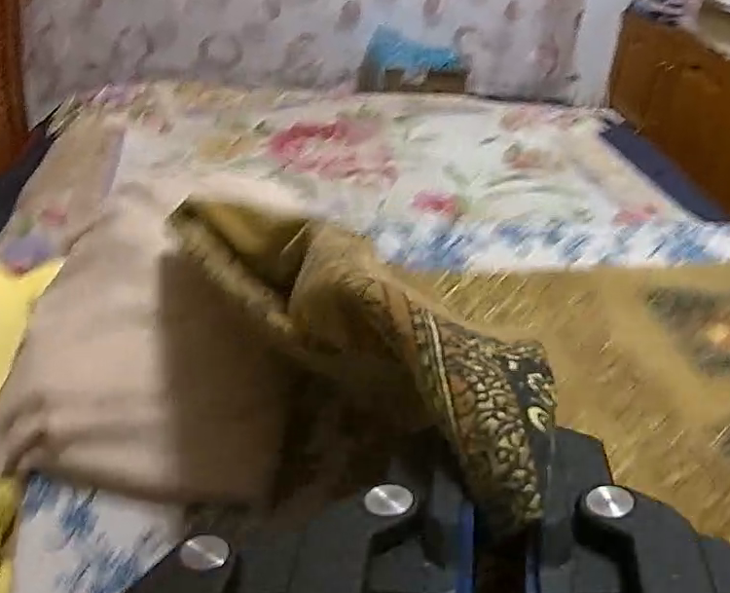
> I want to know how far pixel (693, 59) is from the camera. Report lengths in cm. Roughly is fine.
173 centimetres
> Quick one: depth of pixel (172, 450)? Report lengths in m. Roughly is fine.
0.25 metres
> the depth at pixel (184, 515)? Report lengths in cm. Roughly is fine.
25 centimetres
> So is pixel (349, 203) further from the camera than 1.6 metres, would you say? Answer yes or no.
no
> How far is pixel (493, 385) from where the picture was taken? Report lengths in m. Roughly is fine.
0.09 metres
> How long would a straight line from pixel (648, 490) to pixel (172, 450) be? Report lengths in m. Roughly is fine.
0.22 metres
